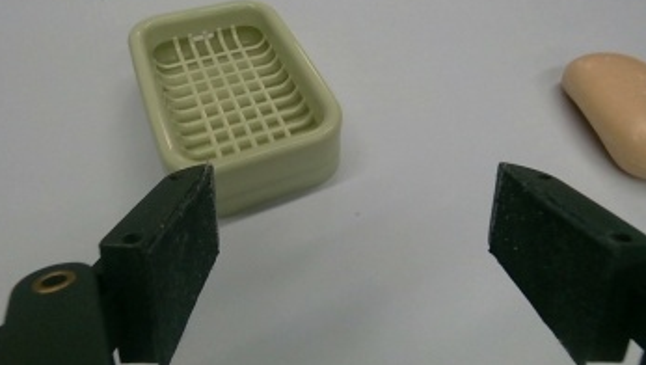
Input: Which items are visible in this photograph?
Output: A pale green soap dish, a peach soap-like object, and dark gripper fingers.
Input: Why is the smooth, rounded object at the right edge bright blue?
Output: It is not blue; it is peach-coloured.
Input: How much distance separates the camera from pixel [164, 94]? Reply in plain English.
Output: The camera sees pixel [164, 94] at a depth of 8.0 inches.
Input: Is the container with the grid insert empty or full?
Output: Empty.
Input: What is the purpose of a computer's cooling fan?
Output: It moves air through the computer to carry heat away from its components.
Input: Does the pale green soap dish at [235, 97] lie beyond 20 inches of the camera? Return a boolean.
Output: False
